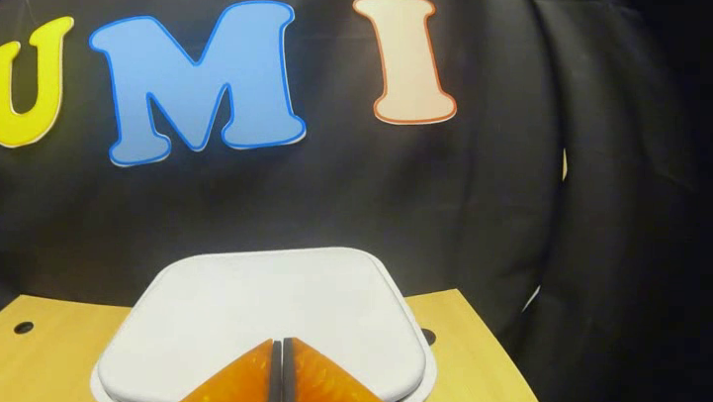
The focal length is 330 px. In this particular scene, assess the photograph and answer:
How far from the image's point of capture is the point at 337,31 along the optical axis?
0.48 m

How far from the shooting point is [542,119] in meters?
0.61

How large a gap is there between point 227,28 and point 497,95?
0.53 metres

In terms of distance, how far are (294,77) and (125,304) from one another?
2.051 ft

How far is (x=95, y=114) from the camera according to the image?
40.1cm

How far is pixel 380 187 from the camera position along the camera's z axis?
0.57 m

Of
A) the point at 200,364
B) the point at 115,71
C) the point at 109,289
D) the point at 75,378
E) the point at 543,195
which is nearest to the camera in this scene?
the point at 200,364

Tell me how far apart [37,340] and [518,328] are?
3.813ft

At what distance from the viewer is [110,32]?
35.9 cm

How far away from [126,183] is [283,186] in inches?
11.37

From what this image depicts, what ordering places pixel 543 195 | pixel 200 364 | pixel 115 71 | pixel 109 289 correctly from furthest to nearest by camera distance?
pixel 543 195 → pixel 109 289 → pixel 115 71 → pixel 200 364

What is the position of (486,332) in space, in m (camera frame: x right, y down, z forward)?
(0.279, 0.289, 0.557)

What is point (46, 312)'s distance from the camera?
1.296ft

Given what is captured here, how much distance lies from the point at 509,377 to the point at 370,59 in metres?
0.66

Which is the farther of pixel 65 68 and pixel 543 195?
pixel 543 195

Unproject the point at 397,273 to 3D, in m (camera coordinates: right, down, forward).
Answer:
(0.088, 0.167, 0.638)

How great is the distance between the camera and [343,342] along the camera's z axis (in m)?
0.17

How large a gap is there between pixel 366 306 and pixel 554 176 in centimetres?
67.1

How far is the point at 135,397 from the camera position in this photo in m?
0.10

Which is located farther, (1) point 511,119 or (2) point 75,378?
(1) point 511,119

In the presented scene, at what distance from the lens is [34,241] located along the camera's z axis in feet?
1.35

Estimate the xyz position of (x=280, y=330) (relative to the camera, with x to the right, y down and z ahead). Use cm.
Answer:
(-4.3, 8.9, 17.3)

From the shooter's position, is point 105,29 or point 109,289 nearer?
point 105,29
